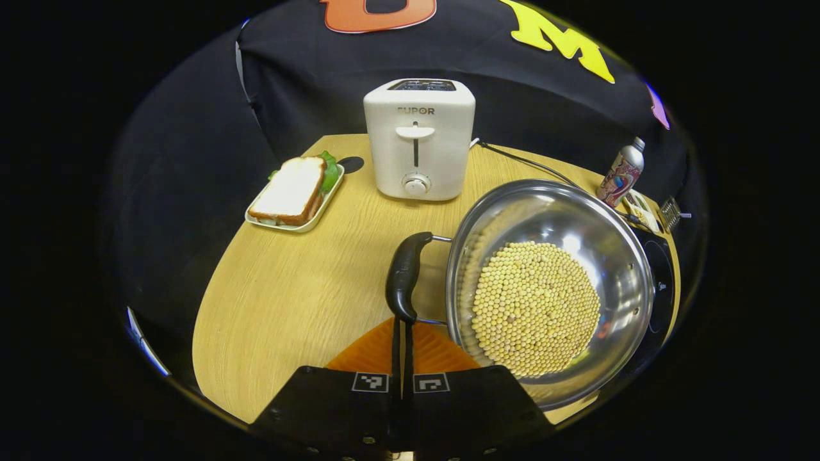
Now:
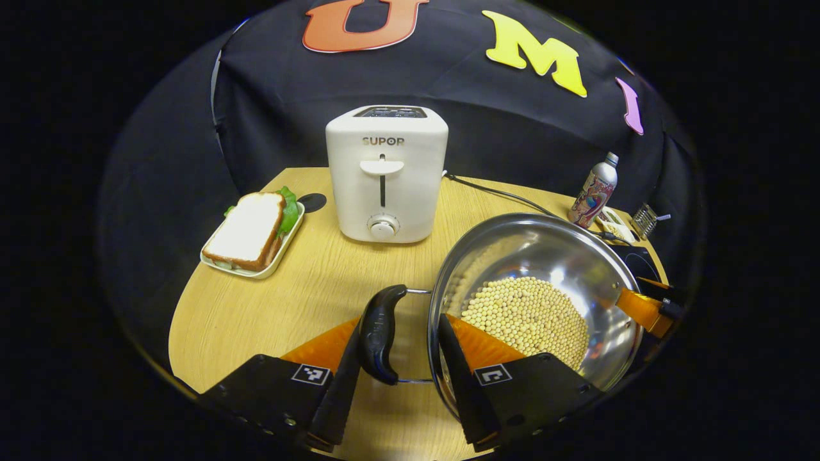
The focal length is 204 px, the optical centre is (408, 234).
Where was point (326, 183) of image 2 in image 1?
[363, 147]
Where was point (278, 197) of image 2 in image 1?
[319, 160]
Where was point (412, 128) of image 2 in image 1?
[443, 99]
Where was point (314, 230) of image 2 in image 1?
[353, 188]
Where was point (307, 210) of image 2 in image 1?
[347, 171]
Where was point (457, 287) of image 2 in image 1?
[476, 243]
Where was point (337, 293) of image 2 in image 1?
[372, 243]
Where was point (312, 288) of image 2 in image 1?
[350, 238]
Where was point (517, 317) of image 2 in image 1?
[533, 280]
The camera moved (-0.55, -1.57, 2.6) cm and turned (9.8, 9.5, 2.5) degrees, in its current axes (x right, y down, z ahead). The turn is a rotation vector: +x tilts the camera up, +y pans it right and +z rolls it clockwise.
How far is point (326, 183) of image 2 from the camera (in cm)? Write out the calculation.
Match in image 1: (363, 147)
Lens distortion: too large to triangulate
Estimated depth ≈ 34.9 cm
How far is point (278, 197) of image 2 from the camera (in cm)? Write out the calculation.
Match in image 1: (319, 160)
Lens distortion: too large to triangulate
Estimated depth ≈ 23.4 cm
